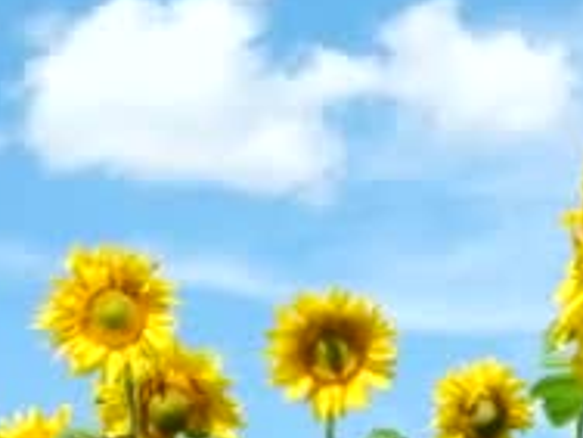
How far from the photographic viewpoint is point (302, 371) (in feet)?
25.8

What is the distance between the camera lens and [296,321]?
26.1 ft

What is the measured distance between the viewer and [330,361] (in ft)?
25.8

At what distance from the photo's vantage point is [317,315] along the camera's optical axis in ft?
26.1

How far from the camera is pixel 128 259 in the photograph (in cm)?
778

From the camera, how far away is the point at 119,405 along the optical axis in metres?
7.72

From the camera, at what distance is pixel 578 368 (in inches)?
167

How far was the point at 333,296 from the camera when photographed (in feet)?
26.2

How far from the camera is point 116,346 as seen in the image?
760 centimetres

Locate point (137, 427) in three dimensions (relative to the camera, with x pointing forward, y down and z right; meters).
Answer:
(7.13, 0.67, -0.50)
